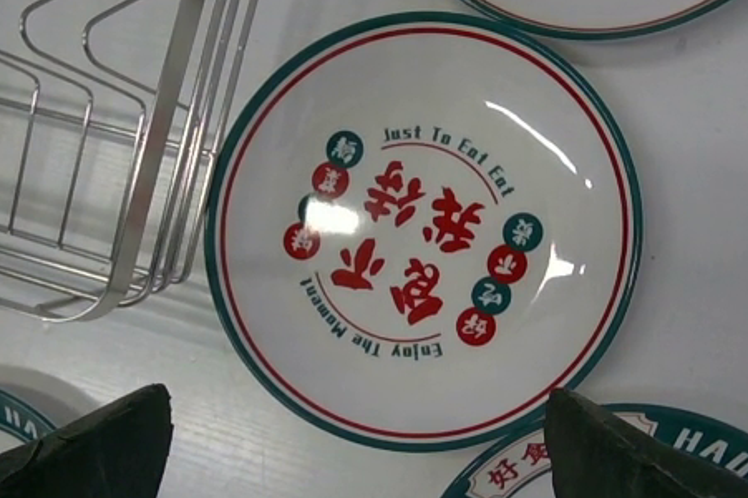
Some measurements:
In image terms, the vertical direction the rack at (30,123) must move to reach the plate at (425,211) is down.
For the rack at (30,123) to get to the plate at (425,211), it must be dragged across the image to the right.
